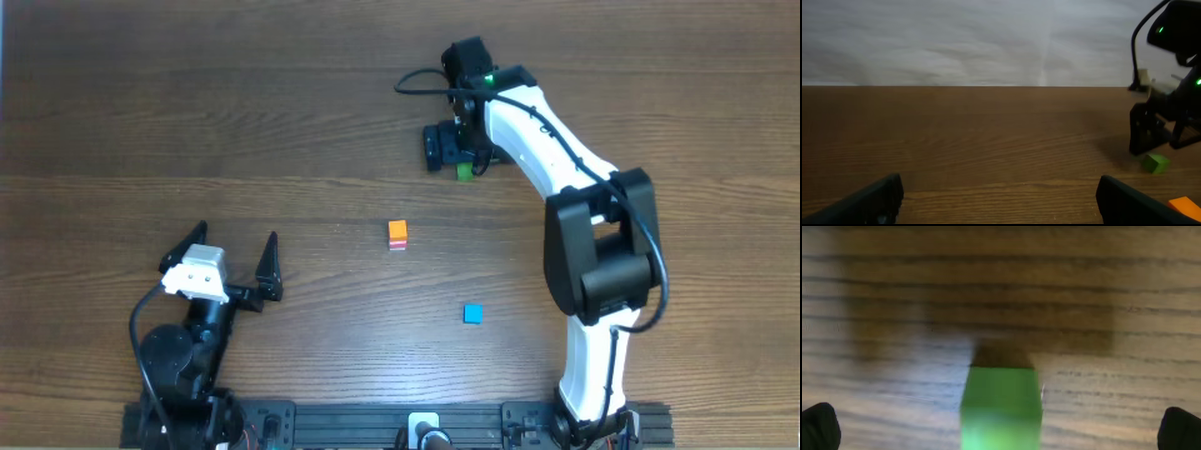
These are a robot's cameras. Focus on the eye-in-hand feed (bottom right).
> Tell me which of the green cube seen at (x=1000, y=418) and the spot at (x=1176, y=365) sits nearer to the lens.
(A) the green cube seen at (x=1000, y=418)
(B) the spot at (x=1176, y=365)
A
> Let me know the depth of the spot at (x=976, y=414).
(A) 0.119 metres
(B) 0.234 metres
A
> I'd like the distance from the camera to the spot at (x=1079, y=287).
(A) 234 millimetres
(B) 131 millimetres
B
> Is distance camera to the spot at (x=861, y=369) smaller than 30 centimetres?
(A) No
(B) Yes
B
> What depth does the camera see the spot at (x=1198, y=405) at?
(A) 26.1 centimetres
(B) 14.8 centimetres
B
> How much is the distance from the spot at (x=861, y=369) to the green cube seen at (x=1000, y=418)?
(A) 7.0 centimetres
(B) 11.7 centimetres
A
